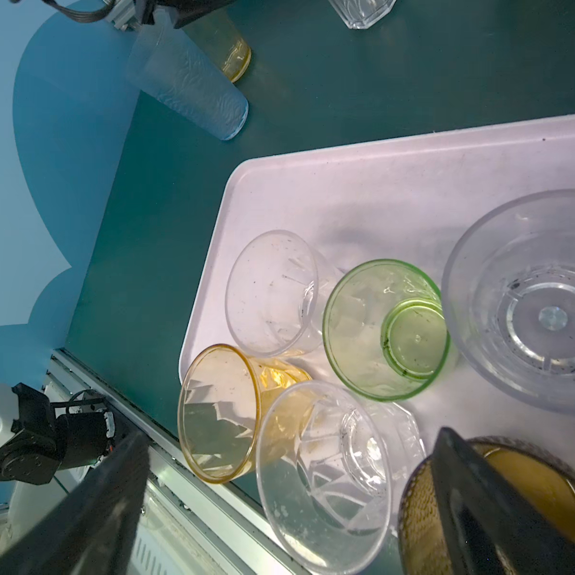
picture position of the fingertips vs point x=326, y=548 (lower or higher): higher
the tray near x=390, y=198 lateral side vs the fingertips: right
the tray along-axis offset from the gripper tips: 8.4 inches
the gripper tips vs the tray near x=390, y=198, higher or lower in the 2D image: lower
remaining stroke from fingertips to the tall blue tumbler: 13.9 inches
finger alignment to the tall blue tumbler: left by 4.8 inches and up by 4.2 inches
